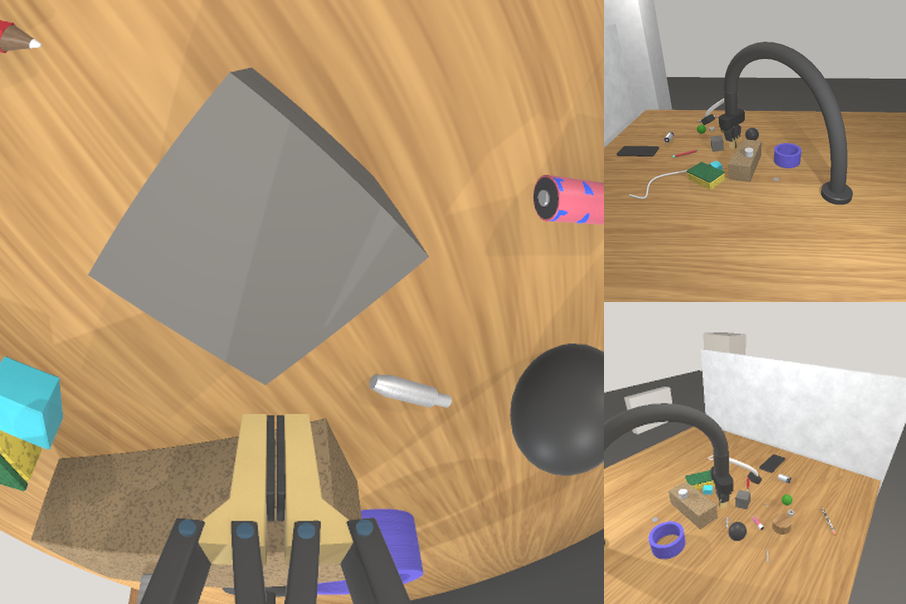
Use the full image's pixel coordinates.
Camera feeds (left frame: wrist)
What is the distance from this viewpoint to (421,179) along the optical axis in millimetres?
100

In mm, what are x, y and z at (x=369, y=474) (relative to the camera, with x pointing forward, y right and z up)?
(200, 40, -99)

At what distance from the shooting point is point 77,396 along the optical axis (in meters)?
0.15

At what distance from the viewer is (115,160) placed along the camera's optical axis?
0.09m

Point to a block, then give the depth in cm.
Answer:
(26, 401), 12.4 cm

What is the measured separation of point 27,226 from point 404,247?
0.378 feet

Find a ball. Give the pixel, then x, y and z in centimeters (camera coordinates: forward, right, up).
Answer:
[570,409], at (10.9, 9.9, -3.9)

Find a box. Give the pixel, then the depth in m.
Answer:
(162, 488), 0.156 m

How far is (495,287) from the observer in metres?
0.12

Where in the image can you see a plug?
[408,392]

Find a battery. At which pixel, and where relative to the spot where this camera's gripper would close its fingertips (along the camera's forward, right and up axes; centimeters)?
[590,203], offset (-3.5, 9.8, 7.6)

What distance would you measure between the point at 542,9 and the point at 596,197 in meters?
0.06

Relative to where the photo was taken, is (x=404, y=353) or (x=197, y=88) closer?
(x=197, y=88)

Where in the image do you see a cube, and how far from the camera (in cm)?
(257,233), 6.0 cm

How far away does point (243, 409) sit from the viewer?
6.19 inches

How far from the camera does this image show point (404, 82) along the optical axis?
0.08 metres

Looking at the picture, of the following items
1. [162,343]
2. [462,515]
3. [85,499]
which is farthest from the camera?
[462,515]

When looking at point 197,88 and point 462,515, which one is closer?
point 197,88

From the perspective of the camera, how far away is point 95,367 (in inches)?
5.50

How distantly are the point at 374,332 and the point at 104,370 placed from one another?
0.11 metres

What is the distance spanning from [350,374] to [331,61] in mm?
111

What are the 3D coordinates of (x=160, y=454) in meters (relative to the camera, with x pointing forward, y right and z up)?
(0.173, -0.072, -0.080)

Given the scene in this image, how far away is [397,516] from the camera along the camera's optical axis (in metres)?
0.24
